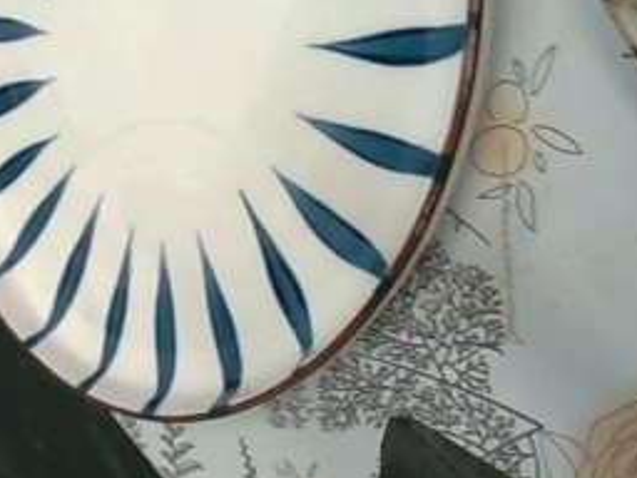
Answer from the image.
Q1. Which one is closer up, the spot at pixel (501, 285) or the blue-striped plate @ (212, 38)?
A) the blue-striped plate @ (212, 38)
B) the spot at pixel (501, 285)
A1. B) the spot at pixel (501, 285)

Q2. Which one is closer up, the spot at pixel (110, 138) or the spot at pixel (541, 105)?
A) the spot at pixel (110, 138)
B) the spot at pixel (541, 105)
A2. B) the spot at pixel (541, 105)

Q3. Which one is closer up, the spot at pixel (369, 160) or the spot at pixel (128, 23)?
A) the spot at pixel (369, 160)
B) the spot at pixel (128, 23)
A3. A) the spot at pixel (369, 160)

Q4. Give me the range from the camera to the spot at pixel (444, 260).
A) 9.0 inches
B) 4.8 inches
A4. A) 9.0 inches

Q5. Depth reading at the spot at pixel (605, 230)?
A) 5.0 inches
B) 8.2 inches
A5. B) 8.2 inches

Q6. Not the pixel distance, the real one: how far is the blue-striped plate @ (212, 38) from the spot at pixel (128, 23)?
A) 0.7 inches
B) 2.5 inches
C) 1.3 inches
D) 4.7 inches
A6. C) 1.3 inches

